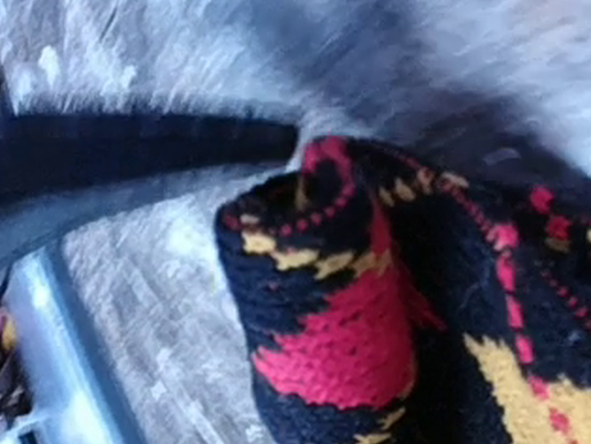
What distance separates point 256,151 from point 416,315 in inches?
1.07

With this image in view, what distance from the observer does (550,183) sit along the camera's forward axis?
2.58 inches

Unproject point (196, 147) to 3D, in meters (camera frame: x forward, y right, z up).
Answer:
(0.071, -0.011, 0.008)

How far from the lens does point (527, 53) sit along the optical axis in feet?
0.21

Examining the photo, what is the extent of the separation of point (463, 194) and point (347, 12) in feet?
0.12

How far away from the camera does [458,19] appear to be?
7.1cm

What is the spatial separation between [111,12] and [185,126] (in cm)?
11.8

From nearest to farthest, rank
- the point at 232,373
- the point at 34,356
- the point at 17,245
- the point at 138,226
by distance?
1. the point at 17,245
2. the point at 232,373
3. the point at 138,226
4. the point at 34,356

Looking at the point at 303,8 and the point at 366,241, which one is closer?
the point at 366,241

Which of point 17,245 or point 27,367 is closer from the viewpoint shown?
point 17,245

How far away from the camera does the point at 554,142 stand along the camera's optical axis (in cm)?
6.4

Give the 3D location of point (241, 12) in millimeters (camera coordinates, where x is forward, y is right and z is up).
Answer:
(111, -10, 37)

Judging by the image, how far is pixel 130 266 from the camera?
20.3cm

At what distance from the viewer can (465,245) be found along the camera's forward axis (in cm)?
6.5

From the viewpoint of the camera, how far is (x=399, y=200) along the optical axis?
0.07m

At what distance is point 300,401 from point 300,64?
0.05 m

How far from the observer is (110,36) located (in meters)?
0.17

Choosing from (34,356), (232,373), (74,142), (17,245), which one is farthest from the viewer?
(34,356)

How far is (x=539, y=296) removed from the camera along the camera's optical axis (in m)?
0.06

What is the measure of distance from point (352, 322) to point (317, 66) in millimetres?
45

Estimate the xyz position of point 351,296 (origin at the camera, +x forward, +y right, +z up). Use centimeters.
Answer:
(6.5, 0.6, -0.8)

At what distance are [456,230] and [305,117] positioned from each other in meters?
0.04

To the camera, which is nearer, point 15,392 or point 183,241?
point 183,241
